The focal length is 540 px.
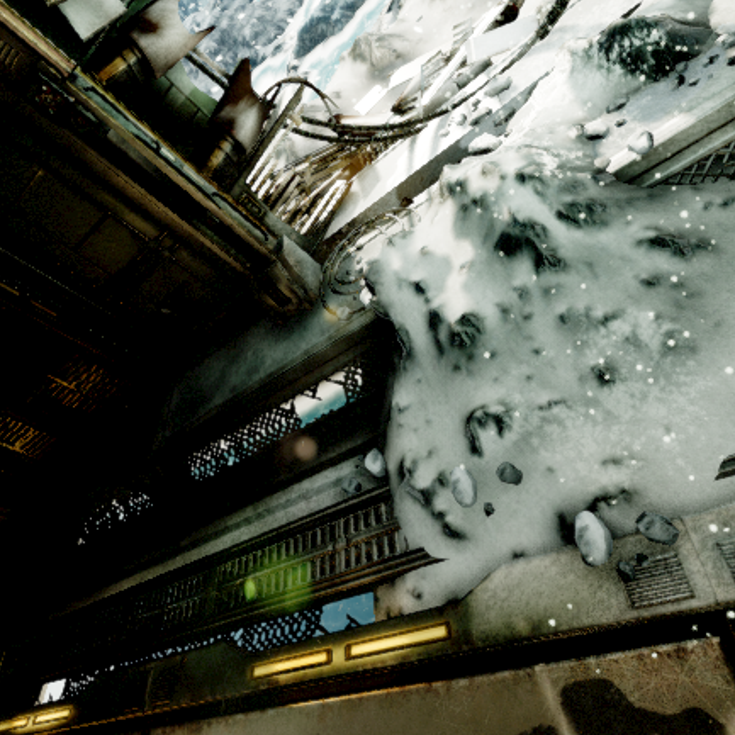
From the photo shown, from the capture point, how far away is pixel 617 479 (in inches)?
96.0

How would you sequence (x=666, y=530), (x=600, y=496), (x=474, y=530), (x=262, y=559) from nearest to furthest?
(x=666, y=530) < (x=600, y=496) < (x=474, y=530) < (x=262, y=559)

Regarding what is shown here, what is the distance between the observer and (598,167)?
291 cm

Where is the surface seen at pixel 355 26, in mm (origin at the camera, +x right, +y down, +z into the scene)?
(-285, -6761, 10859)

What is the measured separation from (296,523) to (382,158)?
9.83ft

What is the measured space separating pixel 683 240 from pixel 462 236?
1.06 meters

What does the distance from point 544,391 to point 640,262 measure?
2.43ft

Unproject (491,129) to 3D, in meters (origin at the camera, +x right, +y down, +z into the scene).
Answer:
(0.81, -1.58, 3.73)

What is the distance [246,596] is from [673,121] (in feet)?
12.0

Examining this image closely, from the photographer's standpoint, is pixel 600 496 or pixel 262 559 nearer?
pixel 600 496

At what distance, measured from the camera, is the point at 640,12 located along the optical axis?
3.25 metres

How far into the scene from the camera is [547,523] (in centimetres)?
257

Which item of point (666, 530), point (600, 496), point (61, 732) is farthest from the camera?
point (61, 732)

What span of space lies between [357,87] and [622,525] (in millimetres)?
5835

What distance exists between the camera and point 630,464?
245 centimetres

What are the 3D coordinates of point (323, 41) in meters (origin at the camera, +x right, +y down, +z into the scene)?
(-0.97, -6.81, 11.39)

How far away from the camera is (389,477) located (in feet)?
10.8

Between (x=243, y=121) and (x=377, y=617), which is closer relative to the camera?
(x=377, y=617)

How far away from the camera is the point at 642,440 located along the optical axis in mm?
2481

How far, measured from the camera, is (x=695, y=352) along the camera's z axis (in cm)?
249

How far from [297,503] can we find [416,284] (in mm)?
1734

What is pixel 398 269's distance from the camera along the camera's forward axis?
11.1 feet

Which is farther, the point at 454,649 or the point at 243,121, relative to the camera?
the point at 243,121
